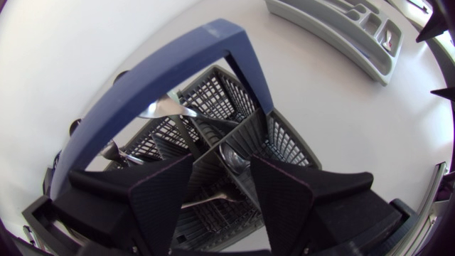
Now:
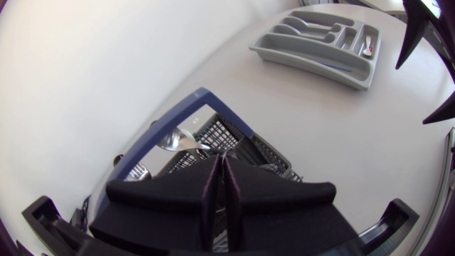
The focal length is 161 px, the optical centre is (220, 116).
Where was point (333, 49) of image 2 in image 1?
[358, 29]
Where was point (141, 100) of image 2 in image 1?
[117, 41]
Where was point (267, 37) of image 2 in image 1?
out of view
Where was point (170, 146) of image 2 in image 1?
[146, 111]
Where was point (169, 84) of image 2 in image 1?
[152, 23]
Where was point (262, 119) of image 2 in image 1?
hidden
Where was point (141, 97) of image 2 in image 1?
[117, 37]
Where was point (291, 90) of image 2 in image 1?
[303, 56]
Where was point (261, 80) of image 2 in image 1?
[268, 35]
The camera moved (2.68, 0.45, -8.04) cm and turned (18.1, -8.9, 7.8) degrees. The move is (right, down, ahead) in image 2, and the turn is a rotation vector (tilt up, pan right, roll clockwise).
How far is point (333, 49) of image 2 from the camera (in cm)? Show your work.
In image 1: (358, 29)
Lens distortion: too large to triangulate
Depth by eye ≈ 29.3 cm
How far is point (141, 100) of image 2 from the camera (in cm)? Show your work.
In image 1: (117, 41)
Lens distortion: too large to triangulate
Depth by eye ≈ 62.4 cm
